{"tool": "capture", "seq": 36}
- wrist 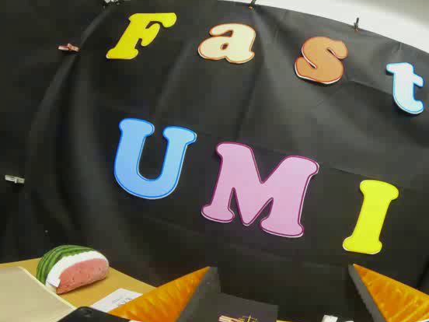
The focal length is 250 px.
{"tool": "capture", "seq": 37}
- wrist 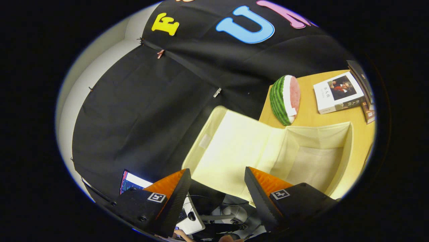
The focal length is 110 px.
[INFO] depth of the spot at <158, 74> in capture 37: 736 millimetres
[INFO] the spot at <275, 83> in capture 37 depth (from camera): 482 millimetres
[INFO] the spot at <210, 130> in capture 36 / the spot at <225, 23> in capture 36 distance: 557 millimetres
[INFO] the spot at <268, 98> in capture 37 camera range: 696 millimetres
